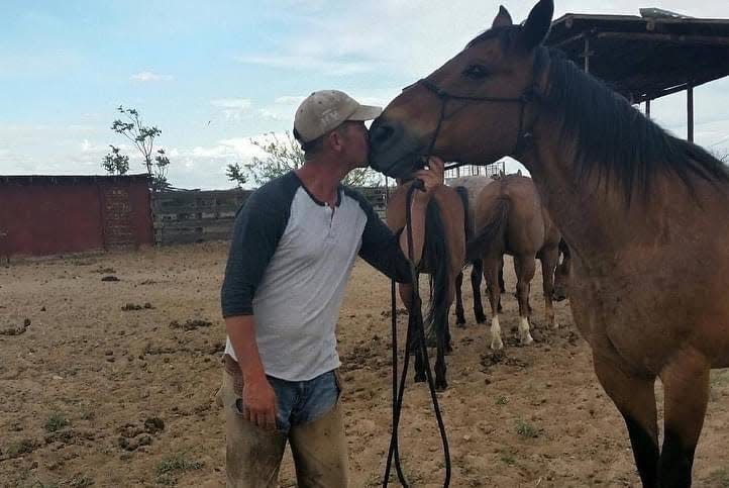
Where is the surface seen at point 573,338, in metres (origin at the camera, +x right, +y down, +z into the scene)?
(2.06, 0.94, 5.68)

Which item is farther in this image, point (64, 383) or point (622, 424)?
point (64, 383)

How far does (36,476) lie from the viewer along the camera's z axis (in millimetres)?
3219

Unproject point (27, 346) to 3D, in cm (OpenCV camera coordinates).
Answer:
(-348, 105, 594)

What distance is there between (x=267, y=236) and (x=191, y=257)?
45.9ft

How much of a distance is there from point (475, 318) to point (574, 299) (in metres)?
4.88

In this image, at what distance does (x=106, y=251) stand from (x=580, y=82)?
16751mm

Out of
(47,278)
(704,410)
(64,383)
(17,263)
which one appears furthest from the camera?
(17,263)

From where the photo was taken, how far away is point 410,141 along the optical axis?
1957 millimetres

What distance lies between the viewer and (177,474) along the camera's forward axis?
10.6 feet

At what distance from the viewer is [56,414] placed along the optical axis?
4.08 meters

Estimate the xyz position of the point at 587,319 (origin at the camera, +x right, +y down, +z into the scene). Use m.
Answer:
(0.83, 0.28, 2.15)

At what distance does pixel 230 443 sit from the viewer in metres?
1.89

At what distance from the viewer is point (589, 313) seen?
6.94 feet

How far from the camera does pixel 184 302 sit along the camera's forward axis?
8312mm

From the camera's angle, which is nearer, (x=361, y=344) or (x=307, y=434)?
(x=307, y=434)

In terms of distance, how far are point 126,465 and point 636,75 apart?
9414 millimetres

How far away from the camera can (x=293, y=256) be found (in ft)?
5.94

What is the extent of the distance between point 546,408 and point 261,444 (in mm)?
2683

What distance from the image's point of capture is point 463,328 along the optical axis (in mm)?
6551

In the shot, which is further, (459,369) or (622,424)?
(459,369)

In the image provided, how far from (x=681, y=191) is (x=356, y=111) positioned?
119 centimetres

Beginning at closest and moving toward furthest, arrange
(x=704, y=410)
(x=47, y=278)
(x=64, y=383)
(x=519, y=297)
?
(x=704, y=410), (x=64, y=383), (x=519, y=297), (x=47, y=278)
